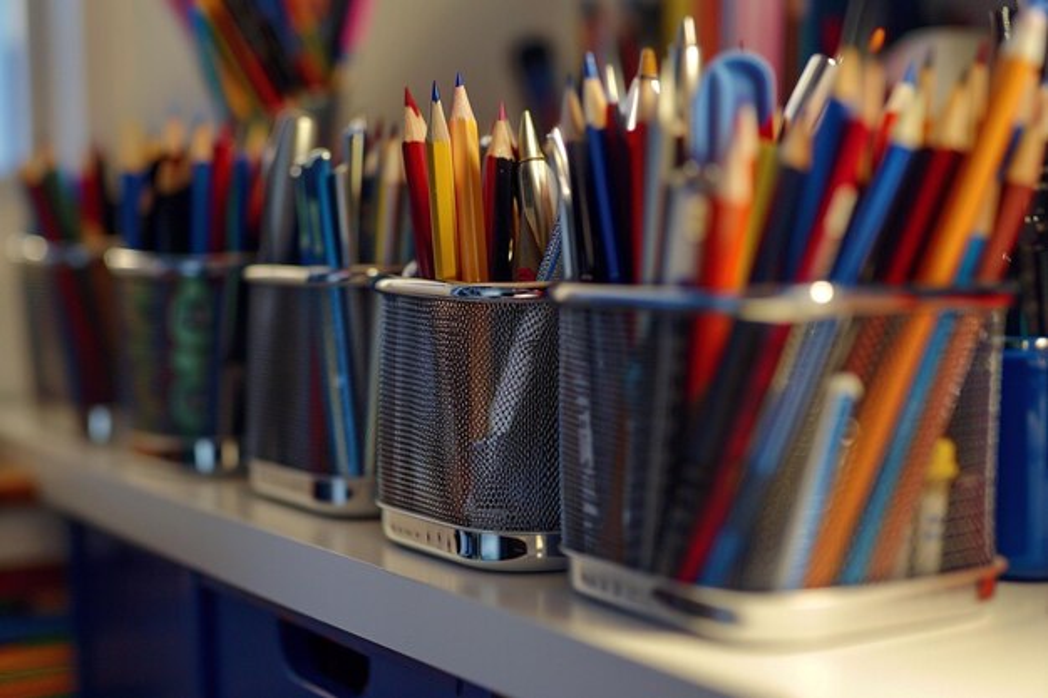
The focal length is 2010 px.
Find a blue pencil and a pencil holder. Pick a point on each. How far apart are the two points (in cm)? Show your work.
Blue pencil: pixel (600, 166), depth ≈ 61.0 cm
Pencil holder: pixel (779, 457), depth ≈ 56.1 cm
Offset across the image ≈ 9.8 cm
Depth offset = 61.0 − 56.1 = 4.9 cm
Straight-line distance = √(offset across the image² + depth offset²) = √(9.8² + 4.9²) = 11.0 cm
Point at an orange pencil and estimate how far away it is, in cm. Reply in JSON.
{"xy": [931, 272], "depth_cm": 58.2}
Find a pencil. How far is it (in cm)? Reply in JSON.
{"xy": [986, 144], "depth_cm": 57.6}
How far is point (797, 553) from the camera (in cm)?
56.7
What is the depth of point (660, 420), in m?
0.578
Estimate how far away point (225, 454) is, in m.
0.895
